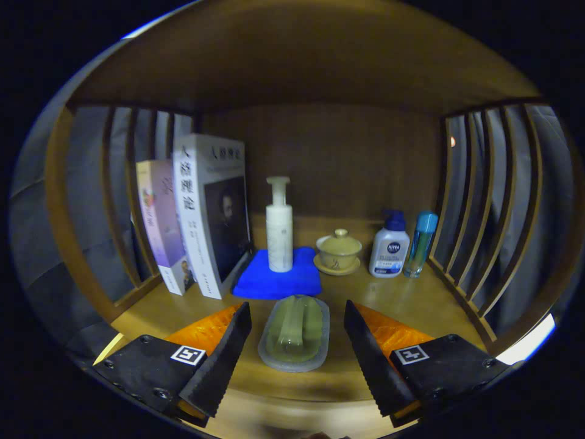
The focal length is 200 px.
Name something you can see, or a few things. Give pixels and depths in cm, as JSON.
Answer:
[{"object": "white pump bottle", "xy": [279, 225], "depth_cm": 30.5}, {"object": "blue folded cloth", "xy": [277, 278], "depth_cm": 29.3}, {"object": "saucer", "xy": [332, 272], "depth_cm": 32.4}, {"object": "wooden countertop", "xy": [394, 299], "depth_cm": 26.1}, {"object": "slim blue-capped bottle", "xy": [420, 242], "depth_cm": 29.0}]

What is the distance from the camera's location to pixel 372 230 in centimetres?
38.7

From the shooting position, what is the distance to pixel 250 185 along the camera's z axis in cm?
39.5

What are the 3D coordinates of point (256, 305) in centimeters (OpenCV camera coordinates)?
(-5.3, 14.2, 26.1)

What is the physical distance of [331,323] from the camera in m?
0.224

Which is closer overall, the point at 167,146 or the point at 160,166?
the point at 160,166

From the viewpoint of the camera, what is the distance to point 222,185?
0.903 feet

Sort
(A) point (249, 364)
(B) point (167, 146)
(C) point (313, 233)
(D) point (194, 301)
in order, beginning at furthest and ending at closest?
1. (C) point (313, 233)
2. (B) point (167, 146)
3. (D) point (194, 301)
4. (A) point (249, 364)

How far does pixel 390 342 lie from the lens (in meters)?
0.074

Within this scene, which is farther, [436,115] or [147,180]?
[436,115]

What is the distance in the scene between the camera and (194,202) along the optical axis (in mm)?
222

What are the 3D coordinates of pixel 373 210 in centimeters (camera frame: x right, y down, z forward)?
(16.0, -2.1, 37.5)

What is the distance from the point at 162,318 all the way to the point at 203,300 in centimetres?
7.9

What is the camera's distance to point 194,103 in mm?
275

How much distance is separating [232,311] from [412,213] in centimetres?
38.6

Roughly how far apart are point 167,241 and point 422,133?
0.500 m

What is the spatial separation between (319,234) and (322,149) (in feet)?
0.638

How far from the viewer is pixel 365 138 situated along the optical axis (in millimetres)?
332
